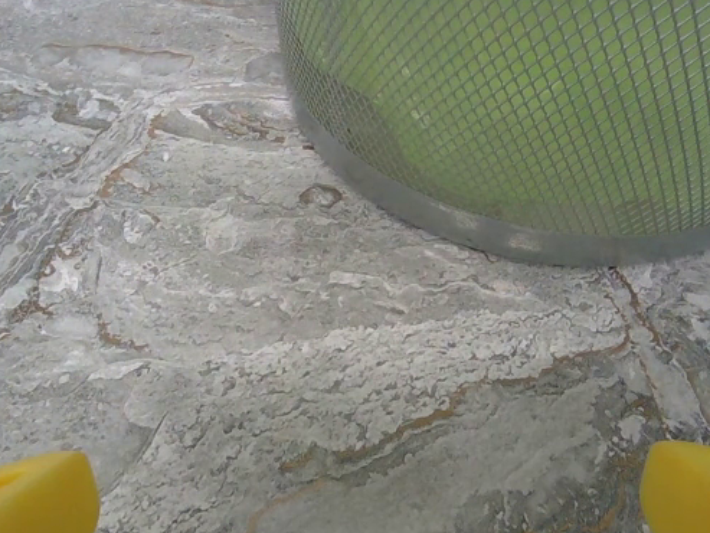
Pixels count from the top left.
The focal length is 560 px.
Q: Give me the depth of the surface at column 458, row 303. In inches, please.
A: 6.8
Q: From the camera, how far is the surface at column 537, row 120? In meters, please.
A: 0.129
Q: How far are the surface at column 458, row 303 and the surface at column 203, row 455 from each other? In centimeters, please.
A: 8.5
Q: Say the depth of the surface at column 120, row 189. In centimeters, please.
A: 19.9
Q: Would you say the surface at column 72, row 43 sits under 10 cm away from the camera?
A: No
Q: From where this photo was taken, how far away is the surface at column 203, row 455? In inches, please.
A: 5.7
